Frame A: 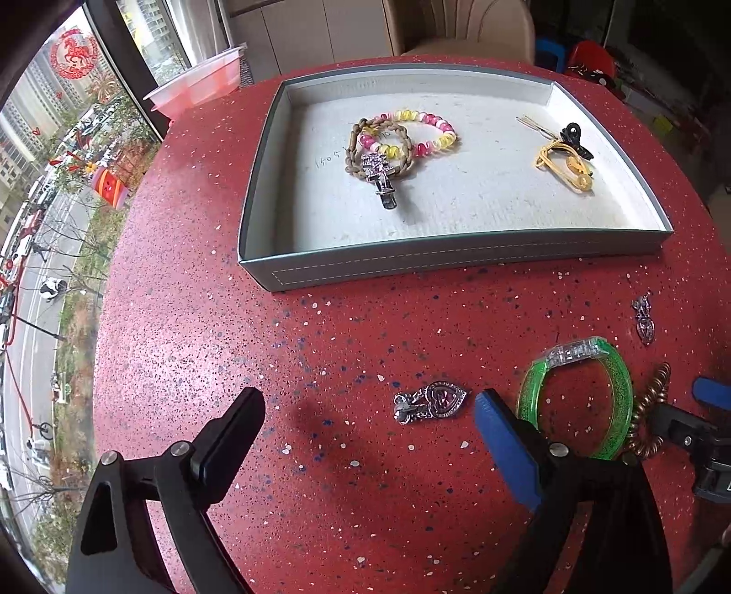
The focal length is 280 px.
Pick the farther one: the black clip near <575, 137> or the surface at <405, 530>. The black clip near <575, 137>.
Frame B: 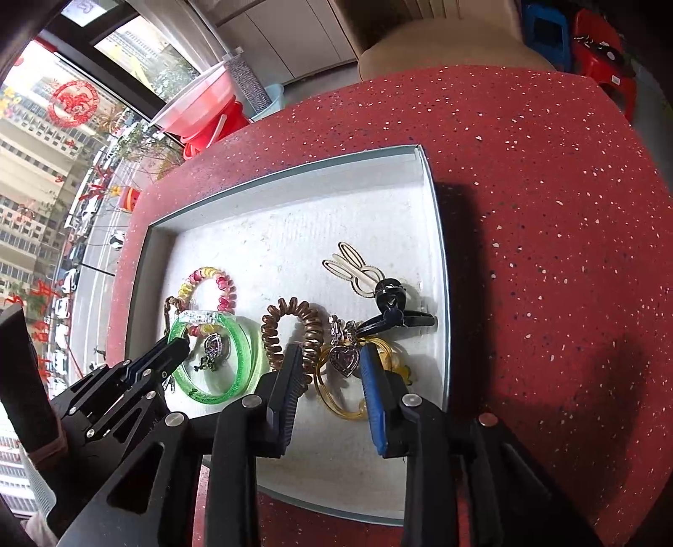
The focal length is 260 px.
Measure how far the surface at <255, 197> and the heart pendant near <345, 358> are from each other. 14.3cm.
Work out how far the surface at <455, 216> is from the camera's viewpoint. 14.9cm.
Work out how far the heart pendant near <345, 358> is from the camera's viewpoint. 14.5cm.
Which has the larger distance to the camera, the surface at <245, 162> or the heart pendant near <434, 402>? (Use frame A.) The surface at <245, 162>.
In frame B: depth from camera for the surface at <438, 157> 16.3cm.
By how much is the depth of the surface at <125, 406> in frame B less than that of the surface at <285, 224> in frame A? 6.0cm.
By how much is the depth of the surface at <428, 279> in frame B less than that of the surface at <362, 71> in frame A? 4.6cm.
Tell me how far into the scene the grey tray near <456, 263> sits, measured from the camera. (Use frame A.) 13.9cm.
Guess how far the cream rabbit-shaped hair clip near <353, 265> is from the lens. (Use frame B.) 16.4cm.
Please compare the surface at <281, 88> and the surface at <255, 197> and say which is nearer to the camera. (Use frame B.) The surface at <255, 197>.
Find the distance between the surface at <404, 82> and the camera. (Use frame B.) 19.6cm.
